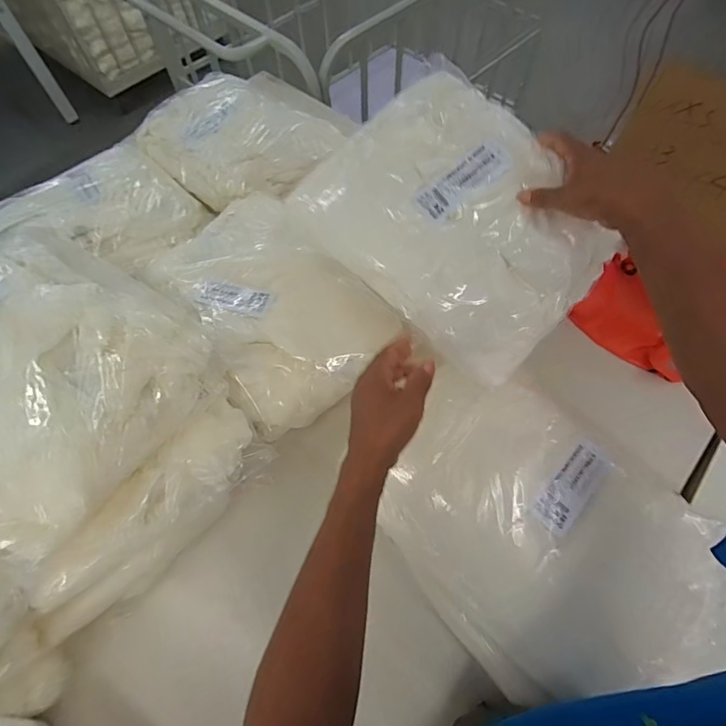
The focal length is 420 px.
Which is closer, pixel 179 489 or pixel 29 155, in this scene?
pixel 179 489

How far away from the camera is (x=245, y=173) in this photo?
0.735 m

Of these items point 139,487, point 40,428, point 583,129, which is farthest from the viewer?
point 583,129

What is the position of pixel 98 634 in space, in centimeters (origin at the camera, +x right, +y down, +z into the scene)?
(-31.2, 31.9, 49.3)

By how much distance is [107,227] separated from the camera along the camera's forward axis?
696 mm

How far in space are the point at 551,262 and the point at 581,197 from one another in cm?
8.3

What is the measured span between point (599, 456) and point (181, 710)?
57.9 cm

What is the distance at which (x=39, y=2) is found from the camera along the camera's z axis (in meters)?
1.546

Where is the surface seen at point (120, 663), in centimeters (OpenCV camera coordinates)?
(-28.5, 35.4, 49.2)

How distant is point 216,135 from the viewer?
770 mm

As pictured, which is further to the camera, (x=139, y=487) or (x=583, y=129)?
(x=583, y=129)

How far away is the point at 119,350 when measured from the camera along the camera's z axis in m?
0.450

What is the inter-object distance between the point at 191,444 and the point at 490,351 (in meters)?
0.386

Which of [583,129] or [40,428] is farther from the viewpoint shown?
[583,129]

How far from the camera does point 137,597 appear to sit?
1.686 feet

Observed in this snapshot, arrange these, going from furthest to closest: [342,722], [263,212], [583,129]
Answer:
[583,129]
[263,212]
[342,722]

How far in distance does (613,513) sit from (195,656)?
0.532m

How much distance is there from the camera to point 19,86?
6.162 ft

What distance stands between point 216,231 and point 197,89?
344mm

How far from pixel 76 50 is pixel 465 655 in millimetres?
2291

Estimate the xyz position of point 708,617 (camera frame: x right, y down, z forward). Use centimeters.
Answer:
(34.6, 25.5, 40.6)

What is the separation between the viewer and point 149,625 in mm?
511

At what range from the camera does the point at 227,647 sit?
20.63 inches
